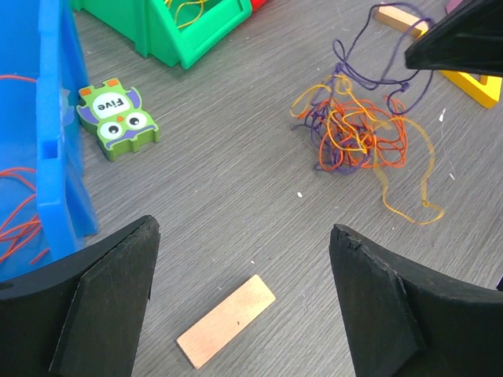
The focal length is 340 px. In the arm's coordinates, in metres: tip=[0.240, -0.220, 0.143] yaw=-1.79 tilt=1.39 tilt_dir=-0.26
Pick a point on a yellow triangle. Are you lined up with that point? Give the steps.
Yellow triangle: pixel (482, 89)
Going straight down, the gripper lands at: (211, 295)
Offset right in the picture: about 0.331 m
Offset up in the picture: about 0.265 m
Picture right, in the arm's axes = (cos(yaw), sin(yaw)) = (cos(-1.79), sin(-1.79)) = (-0.217, -0.976)
Picture up, in the arm's axes = (-sin(yaw), cos(yaw)) = (0.976, -0.217)
Move = offset right * picture right + offset up * picture up = 0.331 * (-0.217, -0.976) + 0.265 * (0.976, -0.217) = (0.187, -0.381) m
Target = tip + move = (0.240, -0.220) + (0.187, -0.381) = (0.427, -0.601) m
Length of the move = sqrt(0.187^2 + (-0.381)^2) = 0.424 m
Lined up (within 0.02 m)? 0.424 >= 0.02, so no
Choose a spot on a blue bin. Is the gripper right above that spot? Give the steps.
Blue bin: pixel (1, 125)
Going straight down, the gripper lands at: (211, 295)
Offset right in the picture: about -0.184 m
Offset up in the picture: about 0.129 m
Picture right, in the arm's axes = (cos(yaw), sin(yaw)) = (cos(-1.79), sin(-1.79)) = (-0.217, -0.976)
Picture up, in the arm's axes = (-sin(yaw), cos(yaw)) = (0.976, -0.217)
Move = offset right * picture right + offset up * picture up = -0.184 * (-0.217, -0.976) + 0.129 * (0.976, -0.217) = (0.166, 0.152) m
Target = tip + move = (0.240, -0.220) + (0.166, 0.152) = (0.406, -0.068) m
Length of the move = sqrt(0.166^2 + 0.152^2) = 0.225 m
Lined up (within 0.02 m)? 0.225 >= 0.02, so no
